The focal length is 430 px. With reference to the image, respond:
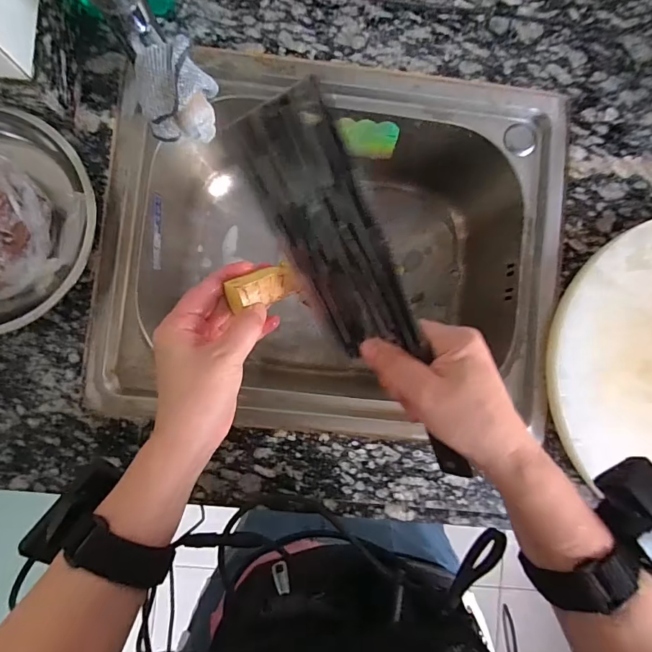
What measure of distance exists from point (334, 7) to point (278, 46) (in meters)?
0.081

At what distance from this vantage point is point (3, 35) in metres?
0.382

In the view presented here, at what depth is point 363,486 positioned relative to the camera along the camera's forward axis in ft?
1.499

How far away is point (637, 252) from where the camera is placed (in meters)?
0.470

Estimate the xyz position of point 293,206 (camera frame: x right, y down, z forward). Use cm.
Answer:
(-2.0, -7.4, 26.6)

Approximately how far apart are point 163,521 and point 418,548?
437 millimetres

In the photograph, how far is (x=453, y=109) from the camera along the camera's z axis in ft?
1.669

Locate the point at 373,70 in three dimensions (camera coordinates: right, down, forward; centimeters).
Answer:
(5.4, -29.4, 49.2)

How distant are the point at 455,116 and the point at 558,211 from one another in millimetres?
167

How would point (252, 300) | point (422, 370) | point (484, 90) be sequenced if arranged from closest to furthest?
point (422, 370)
point (252, 300)
point (484, 90)

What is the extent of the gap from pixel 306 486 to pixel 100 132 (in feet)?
1.483

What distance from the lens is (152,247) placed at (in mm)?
511

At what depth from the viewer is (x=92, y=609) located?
24.8 centimetres

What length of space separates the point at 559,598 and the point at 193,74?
47.7cm

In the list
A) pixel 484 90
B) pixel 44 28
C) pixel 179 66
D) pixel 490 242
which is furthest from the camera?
pixel 490 242

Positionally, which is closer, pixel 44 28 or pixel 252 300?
pixel 252 300

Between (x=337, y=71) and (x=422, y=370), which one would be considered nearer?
(x=422, y=370)

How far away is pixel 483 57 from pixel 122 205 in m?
0.449

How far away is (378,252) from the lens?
0.254 meters

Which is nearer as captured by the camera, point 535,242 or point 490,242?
point 535,242

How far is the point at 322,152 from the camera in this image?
23.4 cm

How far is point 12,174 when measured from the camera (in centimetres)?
41.5

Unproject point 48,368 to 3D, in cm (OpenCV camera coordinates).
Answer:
(-29.3, 4.4, 45.0)
